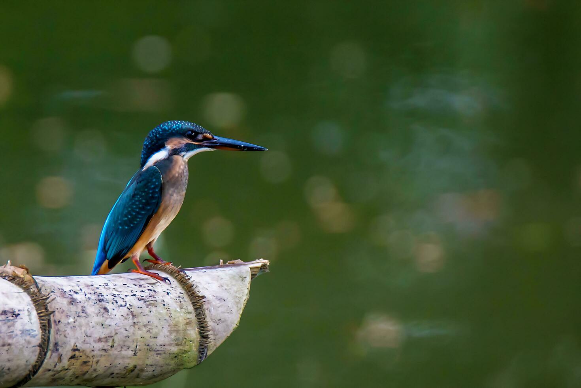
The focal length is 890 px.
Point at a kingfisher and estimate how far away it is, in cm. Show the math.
Location: (155, 194)
Opposite edges: (103, 272), (199, 126)
Apparent size = √((199 - 103)² + (272 - 126)²) = 175 px
True size ≈ 8.4 cm
Distance = focal length · true size / apparent size = 890 · 8.4 / 175 = 42.7 cm
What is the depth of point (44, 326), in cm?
34.3
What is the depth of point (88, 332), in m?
0.355
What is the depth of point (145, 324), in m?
0.371
